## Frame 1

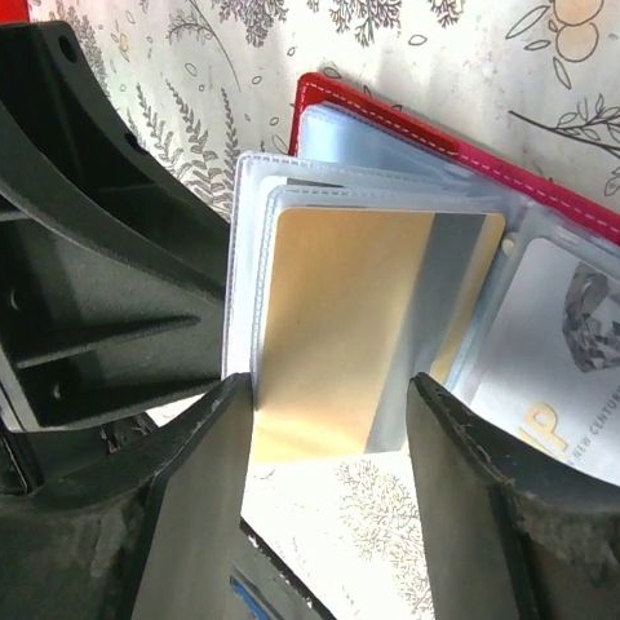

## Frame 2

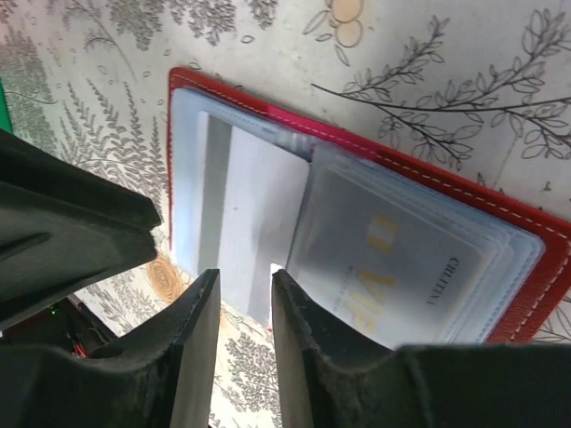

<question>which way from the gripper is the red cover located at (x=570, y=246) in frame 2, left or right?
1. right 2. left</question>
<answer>1</answer>
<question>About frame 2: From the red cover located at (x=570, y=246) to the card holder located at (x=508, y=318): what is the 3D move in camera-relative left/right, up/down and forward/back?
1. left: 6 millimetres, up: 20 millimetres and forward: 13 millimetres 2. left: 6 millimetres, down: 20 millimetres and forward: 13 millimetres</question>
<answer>2</answer>
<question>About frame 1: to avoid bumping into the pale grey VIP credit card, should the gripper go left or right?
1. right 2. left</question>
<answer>2</answer>
